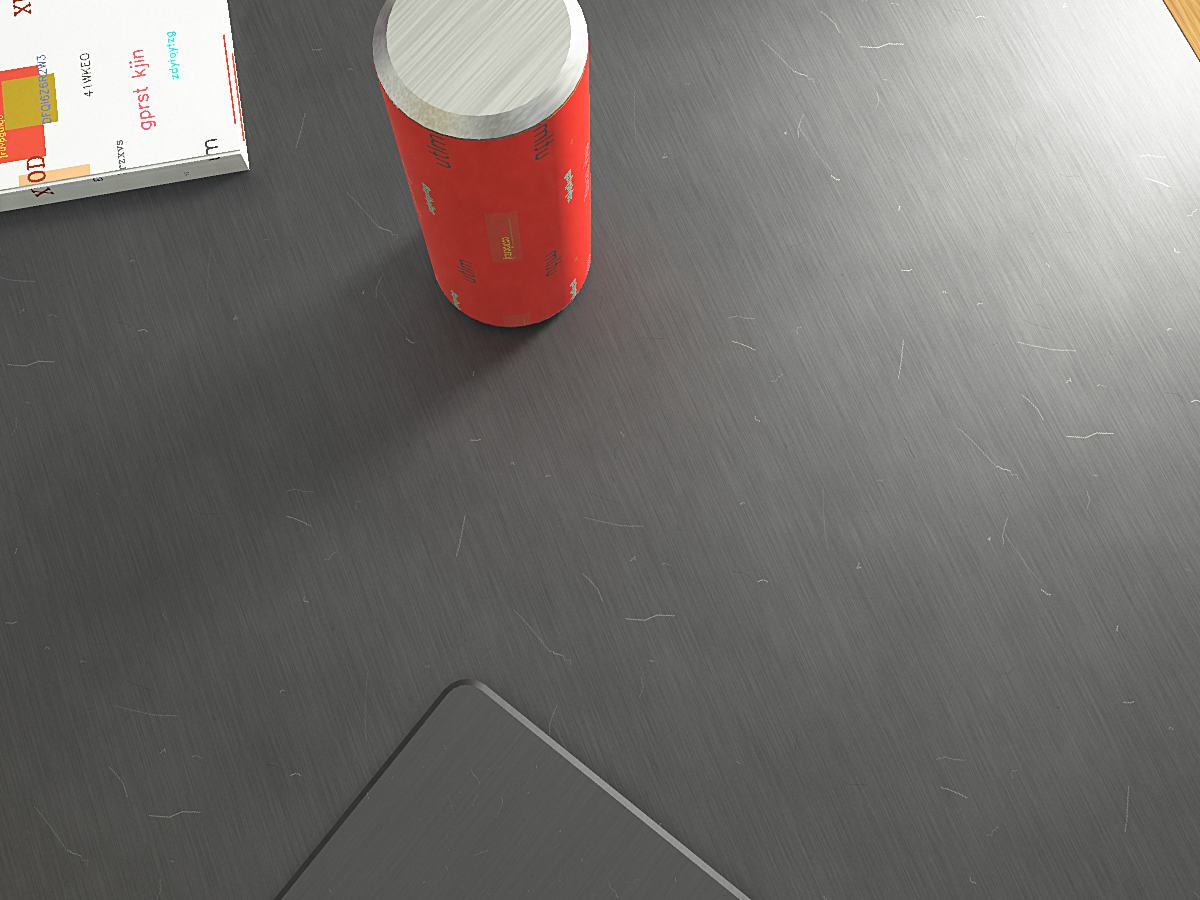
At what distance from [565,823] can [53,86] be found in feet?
0.98

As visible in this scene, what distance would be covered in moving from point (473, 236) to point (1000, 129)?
0.20 m

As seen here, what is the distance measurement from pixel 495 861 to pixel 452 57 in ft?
0.73

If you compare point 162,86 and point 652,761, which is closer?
point 652,761

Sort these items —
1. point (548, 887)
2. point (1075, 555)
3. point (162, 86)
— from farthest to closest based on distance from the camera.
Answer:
1. point (162, 86)
2. point (1075, 555)
3. point (548, 887)

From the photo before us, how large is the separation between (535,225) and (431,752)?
0.16 meters

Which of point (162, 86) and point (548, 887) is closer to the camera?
point (548, 887)

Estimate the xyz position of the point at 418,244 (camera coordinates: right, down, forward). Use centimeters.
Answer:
(-6.1, -6.9, 46.4)

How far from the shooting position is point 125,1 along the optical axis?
475mm

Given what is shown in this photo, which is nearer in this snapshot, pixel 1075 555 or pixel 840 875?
pixel 840 875

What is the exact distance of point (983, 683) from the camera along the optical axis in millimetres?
424

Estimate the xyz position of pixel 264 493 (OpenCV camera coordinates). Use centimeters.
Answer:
(-10.8, 1.4, 44.0)

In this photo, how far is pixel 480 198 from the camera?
361 millimetres

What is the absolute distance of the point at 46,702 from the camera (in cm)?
42.2

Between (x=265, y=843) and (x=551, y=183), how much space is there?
0.21 meters

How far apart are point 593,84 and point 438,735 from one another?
0.23 m

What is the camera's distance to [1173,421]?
447 mm

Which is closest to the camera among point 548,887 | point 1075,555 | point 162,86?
point 548,887

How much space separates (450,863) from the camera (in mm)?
397

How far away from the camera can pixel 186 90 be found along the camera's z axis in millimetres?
465

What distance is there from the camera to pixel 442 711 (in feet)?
1.34

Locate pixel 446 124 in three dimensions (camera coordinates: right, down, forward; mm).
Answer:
(-37, -78, 329)

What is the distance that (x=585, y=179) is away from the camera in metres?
0.39
